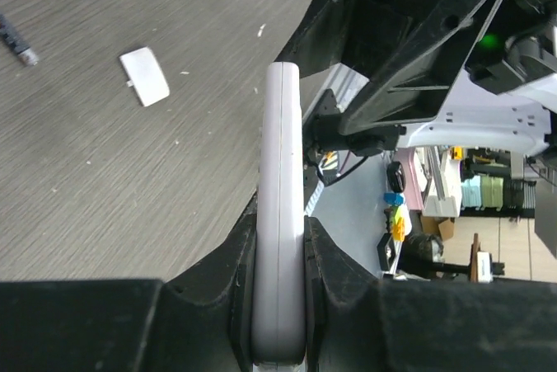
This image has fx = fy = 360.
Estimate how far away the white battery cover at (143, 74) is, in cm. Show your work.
Real span ≈ 5.0 cm
Opposite edges: (132, 51), (157, 101)
Span in the image = sqrt((157 - 132)^2 + (101 - 51)^2) = 56 px
Distance = focal length * real span / span in the image = 360 * 5.0 / 56 = 32.1 cm
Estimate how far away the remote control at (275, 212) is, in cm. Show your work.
Real span ≈ 1.6 cm
Opposite edges: (257, 212), (302, 212)
Span in the image = 302 - 257 = 45 px
Distance = focal length * real span / span in the image = 360 * 1.6 / 45 = 12.8 cm
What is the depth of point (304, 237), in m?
0.113
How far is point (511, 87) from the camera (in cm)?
31.8
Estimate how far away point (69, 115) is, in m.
0.280
